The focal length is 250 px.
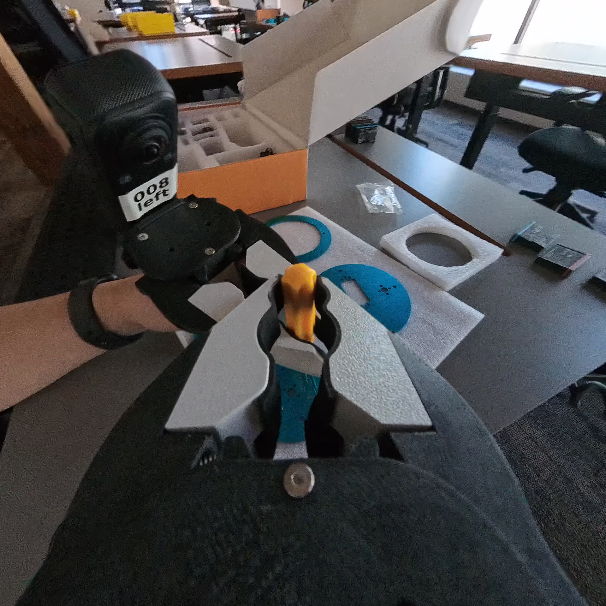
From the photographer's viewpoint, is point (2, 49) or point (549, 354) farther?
point (2, 49)

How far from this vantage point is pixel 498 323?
0.929ft

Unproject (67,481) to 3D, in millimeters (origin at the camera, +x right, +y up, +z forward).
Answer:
(-181, -137, 195)

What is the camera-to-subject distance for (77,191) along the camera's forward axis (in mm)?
458

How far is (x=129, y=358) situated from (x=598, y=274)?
558 mm

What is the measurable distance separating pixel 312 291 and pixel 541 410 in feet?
3.922

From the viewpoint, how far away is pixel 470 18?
0.372 meters

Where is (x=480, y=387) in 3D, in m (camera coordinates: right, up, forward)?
(0.166, -0.079, 0.238)

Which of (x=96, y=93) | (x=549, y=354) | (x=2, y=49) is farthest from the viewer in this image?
(x=2, y=49)

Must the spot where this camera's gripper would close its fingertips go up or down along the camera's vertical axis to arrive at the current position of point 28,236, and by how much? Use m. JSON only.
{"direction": "up", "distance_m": 0.409}

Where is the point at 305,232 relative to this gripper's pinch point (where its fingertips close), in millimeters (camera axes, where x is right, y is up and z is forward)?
(5, 97, 241)

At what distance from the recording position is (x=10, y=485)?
194 mm

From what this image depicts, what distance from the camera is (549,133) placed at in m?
1.266

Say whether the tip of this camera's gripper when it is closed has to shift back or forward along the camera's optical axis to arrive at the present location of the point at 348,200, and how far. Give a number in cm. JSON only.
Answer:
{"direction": "forward", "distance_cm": 30.5}

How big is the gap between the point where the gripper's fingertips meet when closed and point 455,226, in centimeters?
34.1

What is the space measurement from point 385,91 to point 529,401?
459mm

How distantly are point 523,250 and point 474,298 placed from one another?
13.9 centimetres

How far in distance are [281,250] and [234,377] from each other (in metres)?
0.118

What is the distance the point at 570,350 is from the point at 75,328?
466 mm

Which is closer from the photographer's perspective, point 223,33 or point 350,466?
point 350,466

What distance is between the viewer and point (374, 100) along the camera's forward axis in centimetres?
40.0

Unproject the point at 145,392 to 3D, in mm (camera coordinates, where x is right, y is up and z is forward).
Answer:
(-45, -26, 73)

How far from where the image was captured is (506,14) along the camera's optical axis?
259.7cm

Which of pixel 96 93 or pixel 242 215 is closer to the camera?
pixel 96 93

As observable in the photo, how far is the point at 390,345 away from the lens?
8.8 cm

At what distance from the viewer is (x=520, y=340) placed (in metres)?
0.270

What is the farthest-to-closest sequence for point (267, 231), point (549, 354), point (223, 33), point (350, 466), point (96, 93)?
point (223, 33), point (549, 354), point (267, 231), point (96, 93), point (350, 466)
